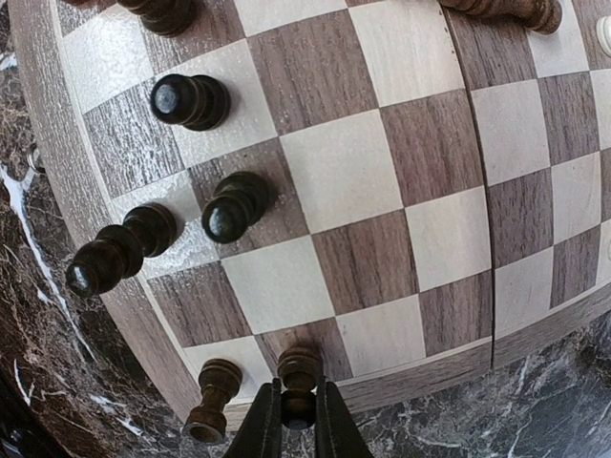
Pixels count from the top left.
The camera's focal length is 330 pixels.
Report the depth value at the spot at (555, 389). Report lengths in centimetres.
15.8 centimetres

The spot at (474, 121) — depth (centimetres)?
8.6 centimetres

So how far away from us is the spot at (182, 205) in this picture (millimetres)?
97 millimetres

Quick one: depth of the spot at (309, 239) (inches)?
3.9 inches

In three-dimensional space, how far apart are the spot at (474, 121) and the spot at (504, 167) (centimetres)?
1.9 centimetres

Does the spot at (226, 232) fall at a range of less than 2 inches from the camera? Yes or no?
No

